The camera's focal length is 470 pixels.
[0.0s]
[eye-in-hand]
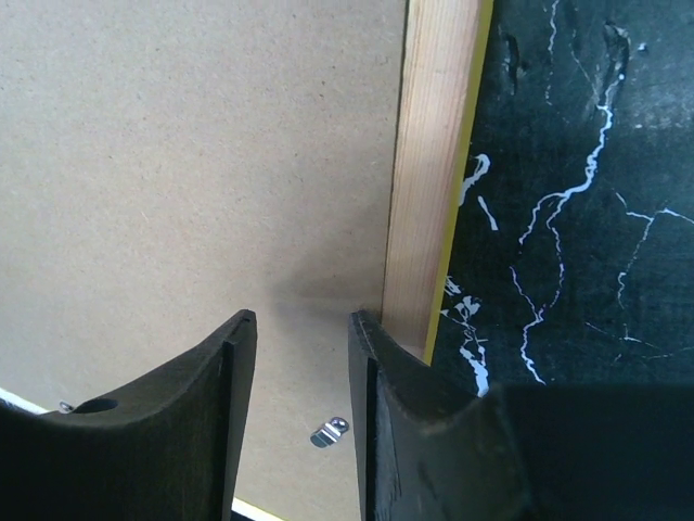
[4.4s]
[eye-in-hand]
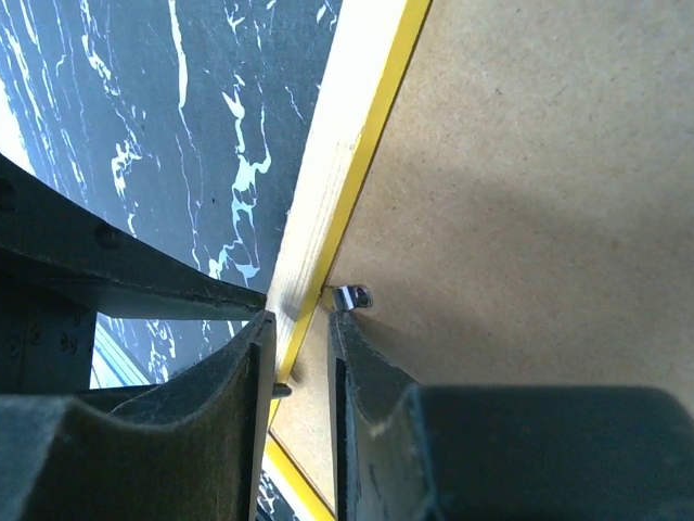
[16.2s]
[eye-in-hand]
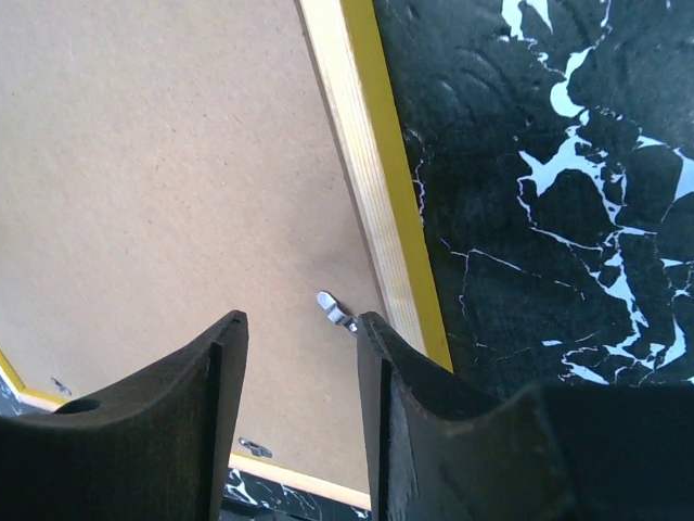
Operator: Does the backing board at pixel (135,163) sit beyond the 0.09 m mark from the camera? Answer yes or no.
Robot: Yes
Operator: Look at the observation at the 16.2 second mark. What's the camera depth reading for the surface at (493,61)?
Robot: Somewhere near 0.133 m.
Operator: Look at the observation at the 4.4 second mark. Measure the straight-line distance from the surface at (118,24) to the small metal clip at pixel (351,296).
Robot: Around 0.172 m.
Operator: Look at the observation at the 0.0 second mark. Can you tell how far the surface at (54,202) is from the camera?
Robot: Around 0.186 m.
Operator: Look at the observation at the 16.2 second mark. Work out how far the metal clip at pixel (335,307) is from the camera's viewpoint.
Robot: Its depth is about 0.192 m.
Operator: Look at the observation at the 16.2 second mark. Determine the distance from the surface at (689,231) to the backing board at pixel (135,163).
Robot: Approximately 0.201 m.
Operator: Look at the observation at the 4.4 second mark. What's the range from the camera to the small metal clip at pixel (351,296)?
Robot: The camera is 0.140 m from the small metal clip at pixel (351,296).
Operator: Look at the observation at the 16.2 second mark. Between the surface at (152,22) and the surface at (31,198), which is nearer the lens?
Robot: The surface at (152,22).
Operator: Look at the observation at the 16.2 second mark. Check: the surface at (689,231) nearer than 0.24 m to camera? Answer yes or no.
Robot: Yes
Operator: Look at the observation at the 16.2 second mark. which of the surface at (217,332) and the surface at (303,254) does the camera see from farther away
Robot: The surface at (303,254) is the more distant one.
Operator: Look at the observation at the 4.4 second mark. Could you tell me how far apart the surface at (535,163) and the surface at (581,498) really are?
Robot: About 0.073 m apart.
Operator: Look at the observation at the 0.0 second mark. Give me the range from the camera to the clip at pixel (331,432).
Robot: Roughly 0.192 m from the viewpoint.
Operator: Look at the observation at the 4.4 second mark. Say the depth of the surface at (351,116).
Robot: I'd say 0.108 m.
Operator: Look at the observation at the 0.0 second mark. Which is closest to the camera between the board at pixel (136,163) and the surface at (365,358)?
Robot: The surface at (365,358) is nearer the lens.
